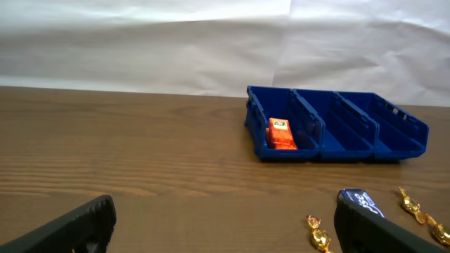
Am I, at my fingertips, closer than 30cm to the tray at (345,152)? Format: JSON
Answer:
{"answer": false}
